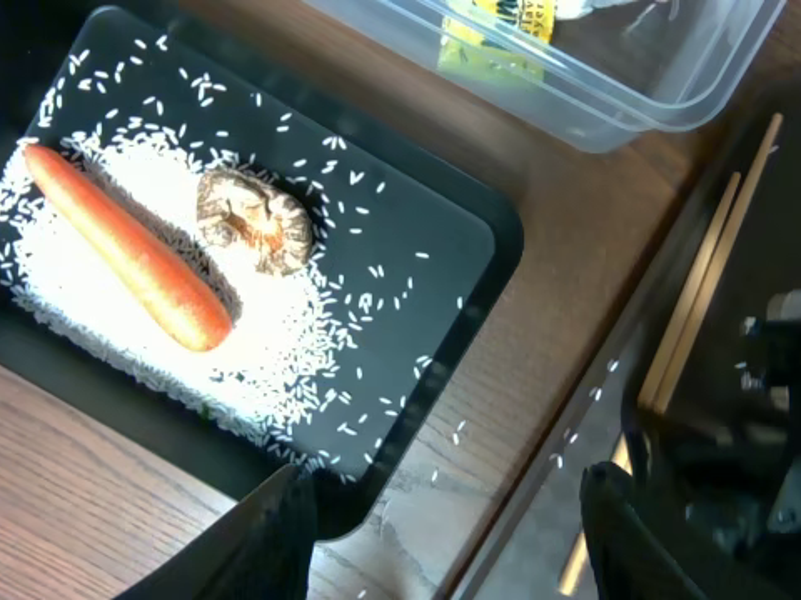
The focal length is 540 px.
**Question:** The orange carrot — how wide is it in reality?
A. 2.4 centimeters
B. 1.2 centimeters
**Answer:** A

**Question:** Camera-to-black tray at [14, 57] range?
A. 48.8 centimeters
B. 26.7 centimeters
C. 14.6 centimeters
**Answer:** B

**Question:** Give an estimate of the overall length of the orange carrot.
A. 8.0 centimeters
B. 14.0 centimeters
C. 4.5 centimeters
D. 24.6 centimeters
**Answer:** B

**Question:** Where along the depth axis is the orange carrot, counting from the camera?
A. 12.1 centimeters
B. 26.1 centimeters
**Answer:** B

